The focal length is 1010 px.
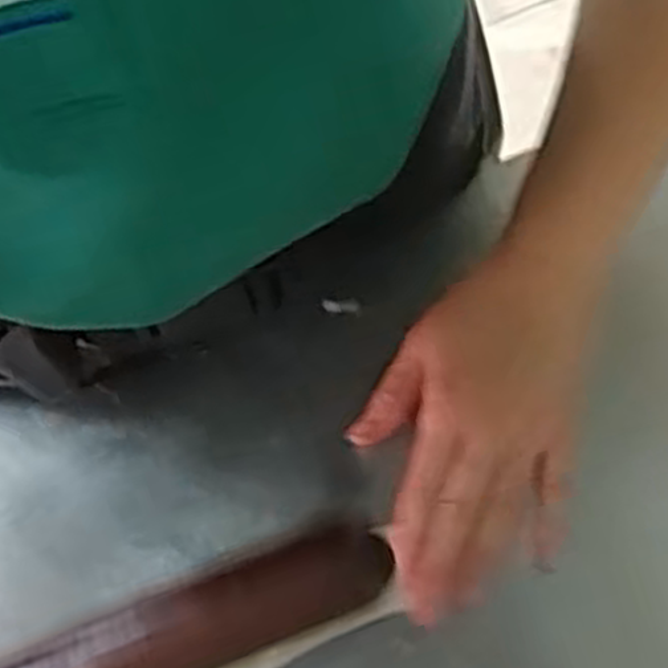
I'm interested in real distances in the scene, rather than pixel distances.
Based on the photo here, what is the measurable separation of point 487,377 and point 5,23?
278 millimetres

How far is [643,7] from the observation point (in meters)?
0.391

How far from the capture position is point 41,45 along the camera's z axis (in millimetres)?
217

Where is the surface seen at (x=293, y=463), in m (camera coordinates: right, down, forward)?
(-0.018, 0.062, 0.484)

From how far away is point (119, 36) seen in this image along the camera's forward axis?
0.718 feet

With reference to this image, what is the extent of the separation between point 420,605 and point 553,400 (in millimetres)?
107

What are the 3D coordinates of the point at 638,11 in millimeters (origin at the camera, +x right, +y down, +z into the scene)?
(117, -122, 393)

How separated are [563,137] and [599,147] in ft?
0.061

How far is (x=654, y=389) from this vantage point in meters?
0.527

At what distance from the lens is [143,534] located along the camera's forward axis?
19.07 inches

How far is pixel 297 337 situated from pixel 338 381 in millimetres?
29

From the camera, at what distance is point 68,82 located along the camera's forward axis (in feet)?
0.735

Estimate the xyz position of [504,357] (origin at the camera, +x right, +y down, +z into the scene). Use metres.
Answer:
(0.076, 0.011, 0.445)

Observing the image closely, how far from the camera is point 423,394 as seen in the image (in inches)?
18.09

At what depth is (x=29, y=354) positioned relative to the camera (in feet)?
1.387

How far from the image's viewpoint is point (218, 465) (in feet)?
1.614

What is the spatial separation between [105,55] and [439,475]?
0.884 ft

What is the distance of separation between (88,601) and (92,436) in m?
0.080
